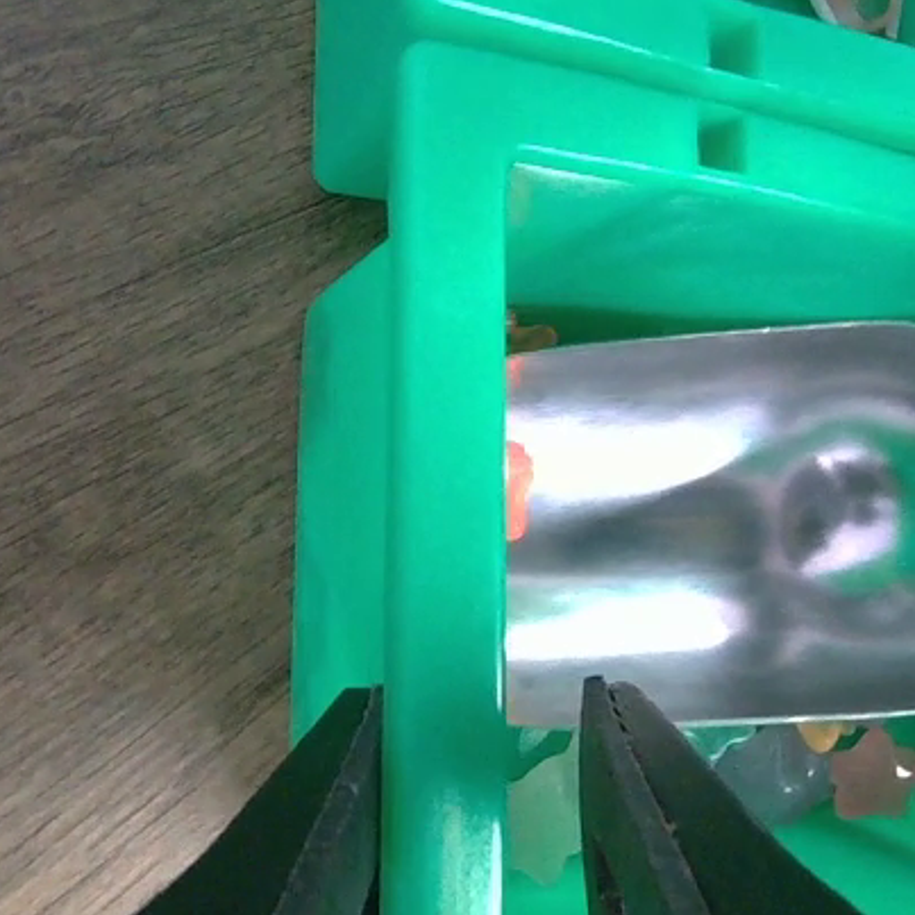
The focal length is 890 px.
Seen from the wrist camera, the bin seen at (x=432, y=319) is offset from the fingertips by 0.6cm to the left.
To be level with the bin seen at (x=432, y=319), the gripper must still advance 0.9cm.
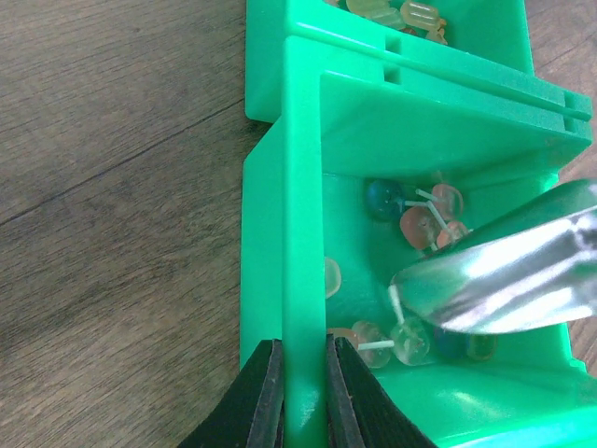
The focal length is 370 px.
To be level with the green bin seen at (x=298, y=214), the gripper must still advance 1.2cm.
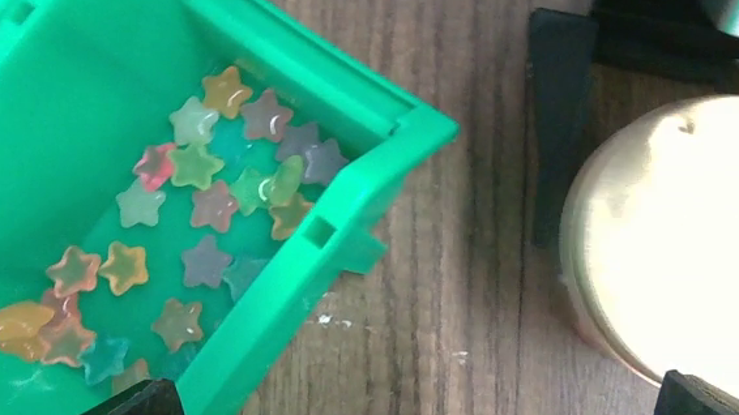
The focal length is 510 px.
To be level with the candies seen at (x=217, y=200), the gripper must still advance 12.5cm.
